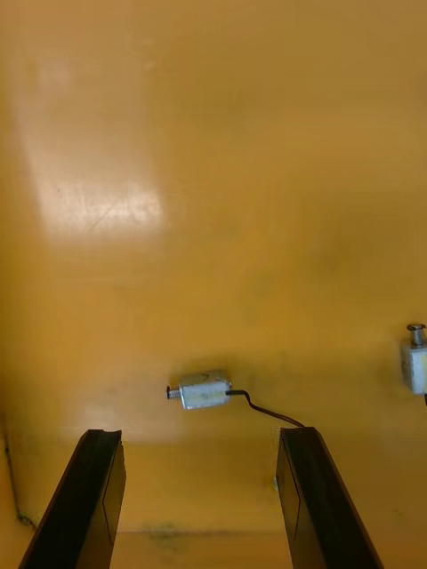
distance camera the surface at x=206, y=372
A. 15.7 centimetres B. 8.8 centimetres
A
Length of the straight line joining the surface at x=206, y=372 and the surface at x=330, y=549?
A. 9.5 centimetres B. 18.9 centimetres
A
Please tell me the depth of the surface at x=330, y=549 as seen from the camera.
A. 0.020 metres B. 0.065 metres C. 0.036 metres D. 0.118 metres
B
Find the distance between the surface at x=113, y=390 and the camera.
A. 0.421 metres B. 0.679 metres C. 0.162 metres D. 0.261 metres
C
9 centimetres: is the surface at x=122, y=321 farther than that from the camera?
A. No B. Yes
B
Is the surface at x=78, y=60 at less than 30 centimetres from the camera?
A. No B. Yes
B
